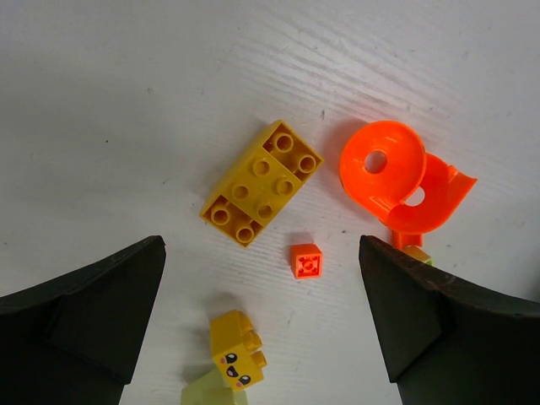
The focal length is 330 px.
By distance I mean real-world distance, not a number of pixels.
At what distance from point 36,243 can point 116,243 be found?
40mm

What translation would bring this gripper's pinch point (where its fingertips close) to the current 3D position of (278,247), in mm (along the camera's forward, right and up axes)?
(52, 10, -8)

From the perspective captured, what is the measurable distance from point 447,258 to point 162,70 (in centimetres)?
21.6

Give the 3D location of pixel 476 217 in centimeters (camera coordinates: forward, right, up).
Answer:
(22.3, 13.9, -0.7)

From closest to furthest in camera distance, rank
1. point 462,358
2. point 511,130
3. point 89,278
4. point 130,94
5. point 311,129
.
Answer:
point 462,358
point 89,278
point 130,94
point 311,129
point 511,130

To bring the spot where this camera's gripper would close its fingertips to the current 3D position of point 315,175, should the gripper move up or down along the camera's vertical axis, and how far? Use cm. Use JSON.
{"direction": "up", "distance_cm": 3.4}

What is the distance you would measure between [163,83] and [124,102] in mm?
21

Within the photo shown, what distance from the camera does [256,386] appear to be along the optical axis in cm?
23.4

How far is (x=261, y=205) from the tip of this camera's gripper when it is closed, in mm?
24

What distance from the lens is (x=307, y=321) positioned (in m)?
0.224

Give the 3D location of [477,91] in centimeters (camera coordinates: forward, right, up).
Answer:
(19.3, 12.1, 6.8)

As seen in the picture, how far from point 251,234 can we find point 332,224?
5.7 centimetres

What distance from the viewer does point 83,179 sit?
0.167 m

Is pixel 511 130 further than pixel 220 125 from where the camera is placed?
Yes

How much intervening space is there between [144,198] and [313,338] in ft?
0.481

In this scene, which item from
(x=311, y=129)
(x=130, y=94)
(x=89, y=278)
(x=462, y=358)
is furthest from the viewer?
(x=311, y=129)

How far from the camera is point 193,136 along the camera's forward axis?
0.561 ft

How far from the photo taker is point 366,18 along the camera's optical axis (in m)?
0.169

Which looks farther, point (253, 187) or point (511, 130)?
point (511, 130)

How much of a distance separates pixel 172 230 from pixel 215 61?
0.304 feet

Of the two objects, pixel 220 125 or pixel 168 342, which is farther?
pixel 168 342

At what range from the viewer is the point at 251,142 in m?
0.178

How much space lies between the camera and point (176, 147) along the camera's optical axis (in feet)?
0.561

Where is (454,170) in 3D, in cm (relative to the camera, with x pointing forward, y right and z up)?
(17.9, 9.9, 2.0)

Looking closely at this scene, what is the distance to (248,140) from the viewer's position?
177mm

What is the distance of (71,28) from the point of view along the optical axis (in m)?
0.146

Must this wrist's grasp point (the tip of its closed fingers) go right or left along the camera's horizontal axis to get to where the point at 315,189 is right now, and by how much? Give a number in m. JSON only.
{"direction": "right", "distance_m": 0.031}
